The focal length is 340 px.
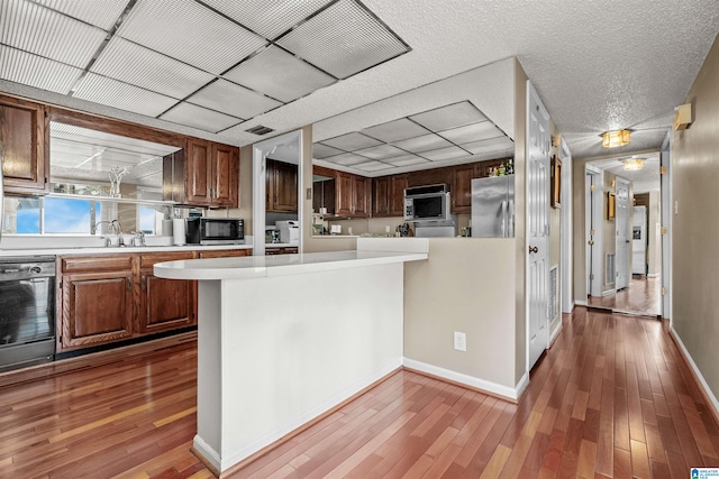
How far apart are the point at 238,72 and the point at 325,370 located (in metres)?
2.10

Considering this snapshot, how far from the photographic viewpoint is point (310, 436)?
1804mm

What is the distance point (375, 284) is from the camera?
247cm

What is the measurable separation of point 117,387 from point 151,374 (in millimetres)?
249

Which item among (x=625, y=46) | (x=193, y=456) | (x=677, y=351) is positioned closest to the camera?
(x=193, y=456)

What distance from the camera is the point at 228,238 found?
409cm

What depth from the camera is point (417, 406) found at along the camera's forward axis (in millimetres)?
2129

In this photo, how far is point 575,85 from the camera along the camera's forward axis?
8.67ft

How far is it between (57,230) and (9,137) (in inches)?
35.3

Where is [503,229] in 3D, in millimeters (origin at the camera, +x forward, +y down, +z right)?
(2305, -68, 973)

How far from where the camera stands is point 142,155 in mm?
3834

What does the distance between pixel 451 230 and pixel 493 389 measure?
1126mm

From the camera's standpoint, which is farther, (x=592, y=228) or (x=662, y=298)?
(x=592, y=228)

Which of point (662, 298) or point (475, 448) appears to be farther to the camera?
point (662, 298)

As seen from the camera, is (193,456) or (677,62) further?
(677,62)

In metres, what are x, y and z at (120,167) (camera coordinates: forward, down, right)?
(3.76, -0.79, -2.62)

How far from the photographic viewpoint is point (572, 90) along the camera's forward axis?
2.72 meters

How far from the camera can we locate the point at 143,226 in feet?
12.6

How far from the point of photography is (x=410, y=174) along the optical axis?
10.2ft

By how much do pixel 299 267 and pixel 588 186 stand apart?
5201mm

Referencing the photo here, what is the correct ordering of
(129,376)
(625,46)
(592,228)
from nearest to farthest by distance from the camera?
(625,46) < (129,376) < (592,228)

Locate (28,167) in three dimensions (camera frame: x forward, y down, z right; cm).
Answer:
(284, -60, -274)

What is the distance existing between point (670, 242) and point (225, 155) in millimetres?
5174
